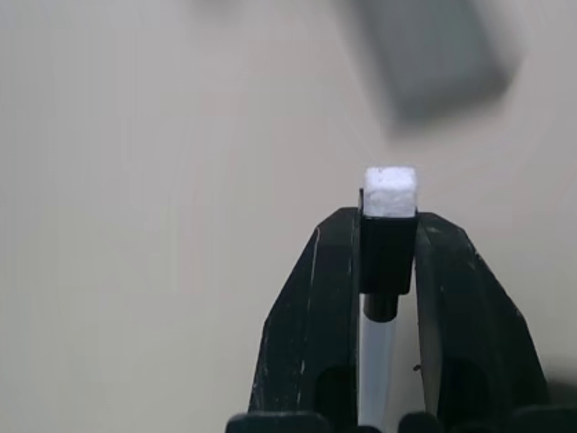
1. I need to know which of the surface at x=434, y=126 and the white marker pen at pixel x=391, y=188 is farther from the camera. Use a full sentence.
As for the surface at x=434, y=126 and the white marker pen at pixel x=391, y=188, the farther away is the surface at x=434, y=126.
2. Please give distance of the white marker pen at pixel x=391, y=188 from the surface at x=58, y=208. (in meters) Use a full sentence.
Going straight from the white marker pen at pixel x=391, y=188 to the surface at x=58, y=208 covers 0.152 m.
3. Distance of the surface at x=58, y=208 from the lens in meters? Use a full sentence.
The image puts the surface at x=58, y=208 at a depth of 0.223 m.
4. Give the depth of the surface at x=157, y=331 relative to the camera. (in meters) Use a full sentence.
From where the picture was taken, the surface at x=157, y=331 is about 0.221 m away.
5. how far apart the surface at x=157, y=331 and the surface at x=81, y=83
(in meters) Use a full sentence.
Taking depth into account, the surface at x=157, y=331 and the surface at x=81, y=83 are 0.107 m apart.
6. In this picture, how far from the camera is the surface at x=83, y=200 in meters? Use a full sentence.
The distance from the camera to the surface at x=83, y=200 is 0.224 m.
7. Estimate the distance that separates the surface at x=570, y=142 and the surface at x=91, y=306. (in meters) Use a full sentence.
The direct distance between the surface at x=570, y=142 and the surface at x=91, y=306 works out to 0.216 m.
